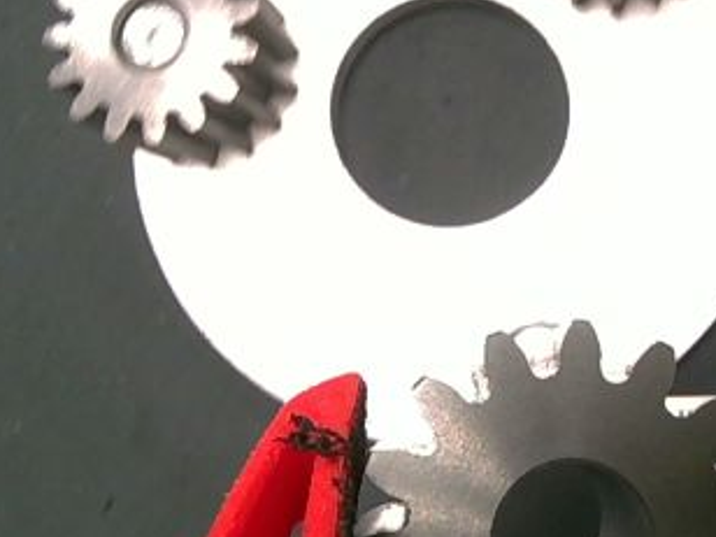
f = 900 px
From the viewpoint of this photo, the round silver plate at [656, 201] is 17 centimetres away.
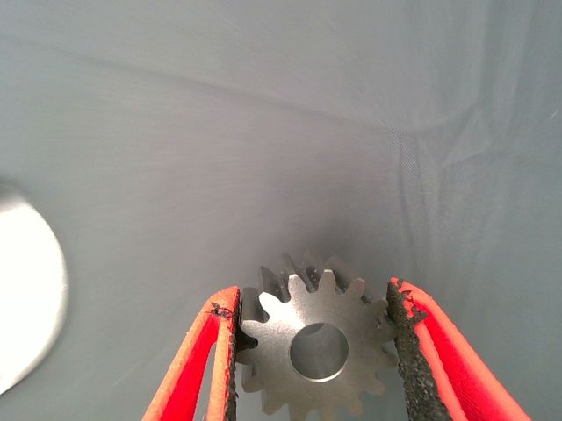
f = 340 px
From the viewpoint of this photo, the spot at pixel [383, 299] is 9 centimetres away.
